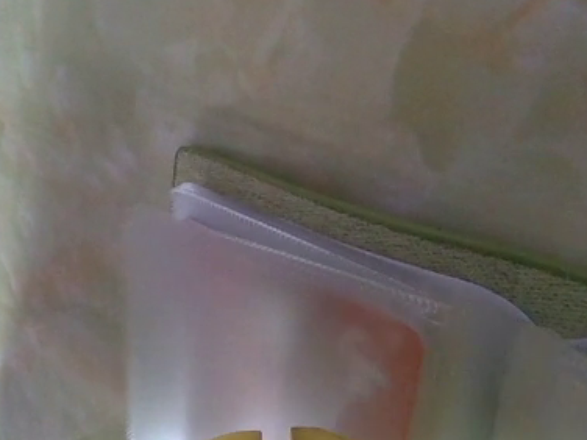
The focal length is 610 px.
Operator: how far between the point at x=377, y=370 and the matte olive card holder at x=386, y=239
Roughly is fine.
Robot: About 23mm apart.
Operator: How far are the point at x=205, y=406 and the point at x=303, y=284 from each other? Roughly is fine.
Robot: Around 51mm.
Operator: quick q: the matte olive card holder at x=386, y=239 under 200mm from the cam? (yes/no)
Robot: yes
Operator: What is the Euclidean distance between the point at x=286, y=0 and the point at x=511, y=426? Roughly is fine.
Robot: Best guess: 74mm.
Operator: I want to know how far the point at x=205, y=406 is from the camera. Roughly is fine.
Robot: Somewhere near 142mm.
Operator: Looking at this photo, what's the depth of the point at x=184, y=309? Roughly is fine.
Robot: 140mm, roughly.
Operator: What's the camera depth reading for the point at x=511, y=426? Roughly is fine.
Robot: Close to 87mm.
Operator: Depth to the point at x=377, y=370, please. Roughly is fine.
Robot: Roughly 103mm from the viewpoint.
